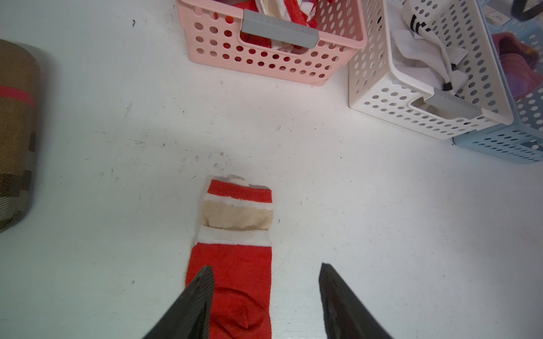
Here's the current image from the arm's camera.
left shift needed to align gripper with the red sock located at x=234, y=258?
yes
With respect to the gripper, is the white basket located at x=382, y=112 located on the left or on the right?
Right, no doubt.
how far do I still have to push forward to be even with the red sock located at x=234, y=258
Roughly 0.070 meters.
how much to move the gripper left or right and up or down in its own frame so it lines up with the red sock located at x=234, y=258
Move the gripper 0.033 meters left and 0.075 meters down.
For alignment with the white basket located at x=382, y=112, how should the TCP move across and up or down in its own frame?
Shift 0.172 meters right and 0.028 meters up.
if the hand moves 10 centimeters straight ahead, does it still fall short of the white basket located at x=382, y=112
yes
